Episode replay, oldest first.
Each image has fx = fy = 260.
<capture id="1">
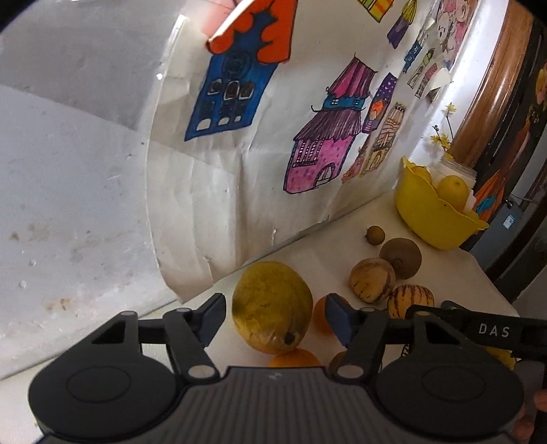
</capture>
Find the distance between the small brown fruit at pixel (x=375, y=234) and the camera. The distance from the camera to the small brown fruit at pixel (x=375, y=234) is 13.1 inches.
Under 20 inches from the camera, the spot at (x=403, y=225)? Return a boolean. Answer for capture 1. true
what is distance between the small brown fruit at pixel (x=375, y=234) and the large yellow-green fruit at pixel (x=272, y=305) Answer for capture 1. Going straight from the small brown fruit at pixel (x=375, y=234) to the large yellow-green fruit at pixel (x=272, y=305) covers 9.6 inches.
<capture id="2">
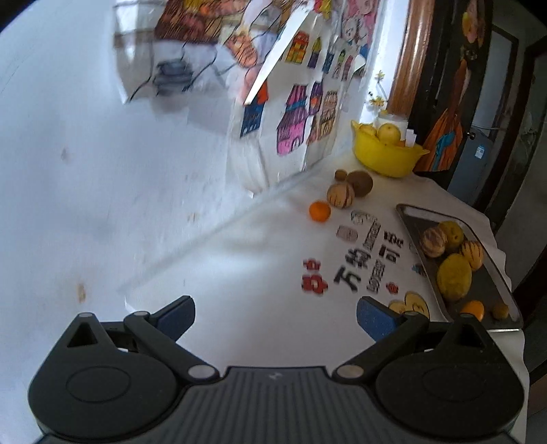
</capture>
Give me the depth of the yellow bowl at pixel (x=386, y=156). The camera sees the yellow bowl at pixel (x=386, y=156) at a depth of 21.6 inches.
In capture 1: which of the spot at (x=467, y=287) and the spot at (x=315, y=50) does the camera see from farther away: Checking the spot at (x=467, y=287) against the spot at (x=315, y=50), the farther from the camera turns out to be the spot at (x=467, y=287).
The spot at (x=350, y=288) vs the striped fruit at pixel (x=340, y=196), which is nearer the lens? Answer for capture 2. Between the striped fruit at pixel (x=340, y=196) and the spot at (x=350, y=288), the nearer to the camera turns out to be the spot at (x=350, y=288).
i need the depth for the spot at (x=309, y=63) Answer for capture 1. The photo places the spot at (x=309, y=63) at a depth of 4.3 inches.
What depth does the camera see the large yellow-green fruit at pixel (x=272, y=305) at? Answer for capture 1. Relative to the camera, the large yellow-green fruit at pixel (x=272, y=305) sits at a depth of 5.5 inches.
